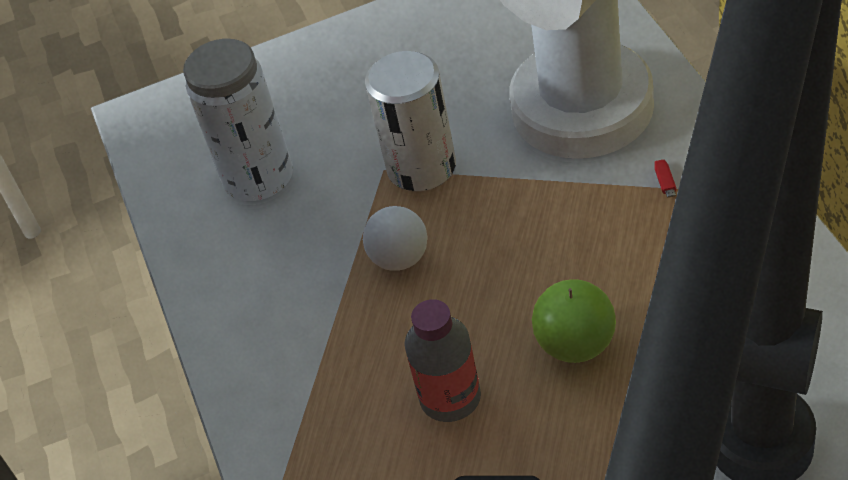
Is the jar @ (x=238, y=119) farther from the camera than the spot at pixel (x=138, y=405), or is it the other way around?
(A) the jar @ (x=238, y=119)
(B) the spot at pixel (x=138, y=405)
(B) the spot at pixel (x=138, y=405)
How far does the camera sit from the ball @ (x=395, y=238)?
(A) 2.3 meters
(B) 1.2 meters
(B) 1.2 meters
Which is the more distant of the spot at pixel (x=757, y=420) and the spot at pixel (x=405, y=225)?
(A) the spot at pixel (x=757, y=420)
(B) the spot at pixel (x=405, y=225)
(B) the spot at pixel (x=405, y=225)
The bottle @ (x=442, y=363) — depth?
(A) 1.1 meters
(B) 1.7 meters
(A) 1.1 meters
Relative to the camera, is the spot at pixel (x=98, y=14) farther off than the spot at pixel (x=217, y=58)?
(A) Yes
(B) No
(A) Yes
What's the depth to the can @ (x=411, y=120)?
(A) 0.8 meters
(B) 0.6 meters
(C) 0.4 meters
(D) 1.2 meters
(D) 1.2 meters
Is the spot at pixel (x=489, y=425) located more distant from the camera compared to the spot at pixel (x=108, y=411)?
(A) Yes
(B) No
(B) No
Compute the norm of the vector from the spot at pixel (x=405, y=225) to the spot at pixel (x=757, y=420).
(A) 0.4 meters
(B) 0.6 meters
(A) 0.4 meters
